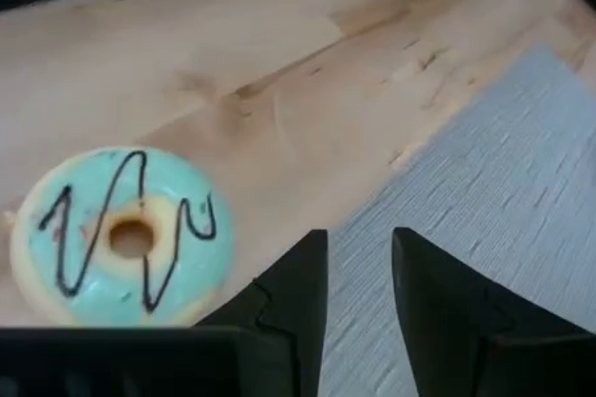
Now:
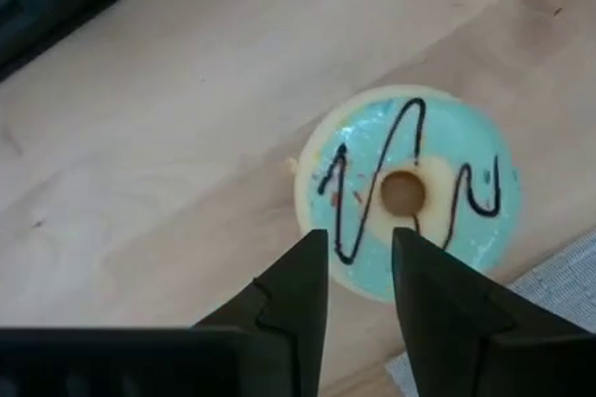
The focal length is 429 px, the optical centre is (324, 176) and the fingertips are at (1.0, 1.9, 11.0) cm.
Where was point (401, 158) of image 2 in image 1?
[127, 199]
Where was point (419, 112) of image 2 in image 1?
[141, 161]
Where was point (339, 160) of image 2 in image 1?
[63, 198]
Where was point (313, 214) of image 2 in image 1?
[32, 250]
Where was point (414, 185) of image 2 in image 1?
[143, 233]
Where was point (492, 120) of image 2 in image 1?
[205, 173]
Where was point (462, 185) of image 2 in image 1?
[182, 216]
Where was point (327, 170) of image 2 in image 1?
[50, 208]
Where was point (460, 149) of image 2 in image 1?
[179, 189]
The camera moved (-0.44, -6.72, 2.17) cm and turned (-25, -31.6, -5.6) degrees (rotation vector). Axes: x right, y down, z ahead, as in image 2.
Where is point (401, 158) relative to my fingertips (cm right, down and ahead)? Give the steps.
Same point in image 1: (127, 199)
Lens distortion: small
With the camera's turn undone = (127, 199) rotated by (25, 31.6, 5.6) degrees = (383, -3)
Disparity in y = -3 − 158 = -161 px
Pixels from centre = -3 − 176 = -179 px
Depth = (focal length × move down − pixels from centre × move ahead) ÷ disparity = (429 × (-6.72) − (-179) × 2.17) ÷ (-161) = (-2882.88 − (-388.43)) ÷ (-161) = -2494.45 ÷ (-161) = 15.5 cm
Right of the camera = (x − centre x) × depth ÷ focal length = (401 − 324) × 15.5 ÷ 429 = 2.8 cm
Down from the camera = (y − centre y) × depth ÷ focal length = (158 − 176) × 15.5 ÷ 429 = -0.7 cm
Offset = (right, down, depth) − fingertips = (2.8, -0.7, 15.5) − (1.0, 1.9, 11.0) = (1.8, -2.6, 4.5) cm
Between the fingers? no
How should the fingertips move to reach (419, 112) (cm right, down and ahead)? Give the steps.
Same point in image 1: (141, 161)
Lens distortion: small
With the camera's turn undone = (141, 161) rotated by (25, 31.6, 5.6) degrees = (397, -46)
Disparity in y = -46 − 112 = -158 px
Pixels from centre = -46 − 176 = -222 px
Depth = (focal length × move down − pixels from centre × move ahead) ÷ disparity = (429 × (-6.72) − (-222) × 2.17) ÷ (-158) = (-2882.88 − (-481.74)) ÷ (-158) = -2401.14 ÷ (-158) = 15.2 cm
Right of the camera = (x − centre x) × depth ÷ focal length = (419 − 324) × 15.2 ÷ 429 = 3.4 cm
Down from the camera = (y − centre y) × depth ÷ focal length = (112 − 176) × 15.2 ÷ 429 = -2.3 cm
Offset = (right, down, depth) − fingertips = (3.4, -2.3, 15.2) − (1.0, 1.9, 11.0) = (2.4, -4.2, 4.2) cm
Between the fingers? no
